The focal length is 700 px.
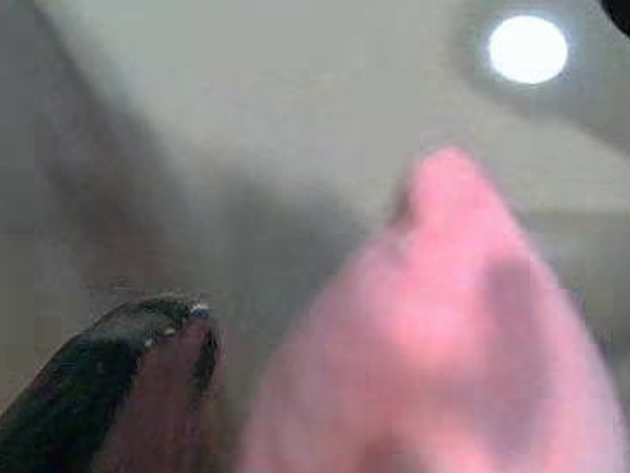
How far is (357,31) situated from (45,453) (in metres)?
0.525

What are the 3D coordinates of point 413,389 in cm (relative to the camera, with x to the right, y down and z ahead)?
(1.9, 3.0, 13.6)

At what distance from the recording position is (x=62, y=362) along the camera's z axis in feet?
0.256

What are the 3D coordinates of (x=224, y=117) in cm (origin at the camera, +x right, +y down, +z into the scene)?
(-6.9, -9.0, 54.8)

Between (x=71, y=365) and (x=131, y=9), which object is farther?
(x=131, y=9)

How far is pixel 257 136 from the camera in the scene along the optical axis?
54.4 cm

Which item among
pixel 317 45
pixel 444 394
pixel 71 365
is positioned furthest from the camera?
pixel 317 45

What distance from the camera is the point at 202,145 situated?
54.5 centimetres

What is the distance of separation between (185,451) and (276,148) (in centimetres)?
45.6

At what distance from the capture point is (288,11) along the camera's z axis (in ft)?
1.845

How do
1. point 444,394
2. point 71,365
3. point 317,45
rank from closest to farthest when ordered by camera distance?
point 71,365, point 444,394, point 317,45

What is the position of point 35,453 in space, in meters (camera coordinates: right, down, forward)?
(-0.026, 0.020, 0.066)

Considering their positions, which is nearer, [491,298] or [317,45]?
[491,298]

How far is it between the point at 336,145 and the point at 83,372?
1.551ft

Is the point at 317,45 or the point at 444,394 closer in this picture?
the point at 444,394

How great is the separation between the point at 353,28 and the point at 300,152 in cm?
10.9

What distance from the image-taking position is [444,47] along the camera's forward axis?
1.799ft

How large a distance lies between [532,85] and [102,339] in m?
0.513

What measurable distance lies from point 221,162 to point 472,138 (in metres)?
0.193

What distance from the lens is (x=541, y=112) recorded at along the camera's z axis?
0.535m

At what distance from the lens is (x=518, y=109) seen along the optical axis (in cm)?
53.6

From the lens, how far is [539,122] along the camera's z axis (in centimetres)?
53.3

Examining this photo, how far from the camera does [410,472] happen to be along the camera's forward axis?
0.425ft
